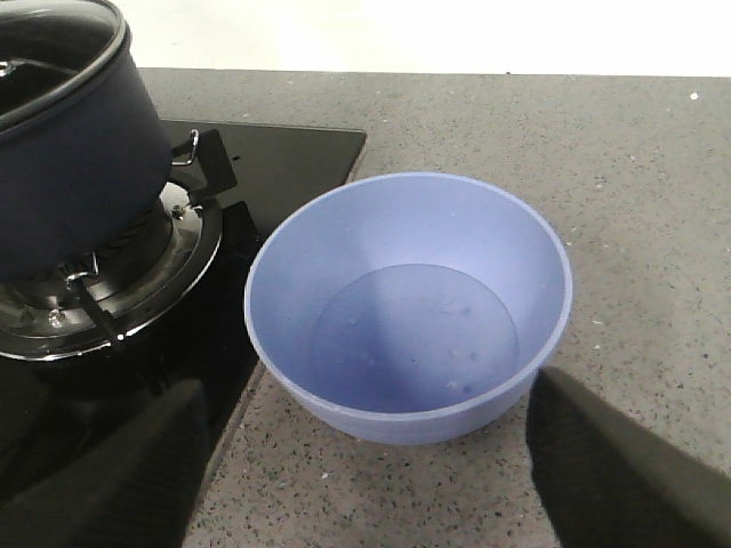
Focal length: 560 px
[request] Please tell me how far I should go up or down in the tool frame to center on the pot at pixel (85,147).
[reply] The gripper's vertical error to the pot at pixel (85,147), expressed in its own frame, is 0.027 m up.
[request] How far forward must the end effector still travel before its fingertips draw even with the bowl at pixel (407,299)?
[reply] Around 0.195 m forward.
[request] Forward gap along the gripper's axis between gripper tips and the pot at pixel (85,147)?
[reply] 0.178 m.
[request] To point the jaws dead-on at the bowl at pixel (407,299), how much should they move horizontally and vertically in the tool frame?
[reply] The gripper should go 0.024 m to the right and 0.062 m down.
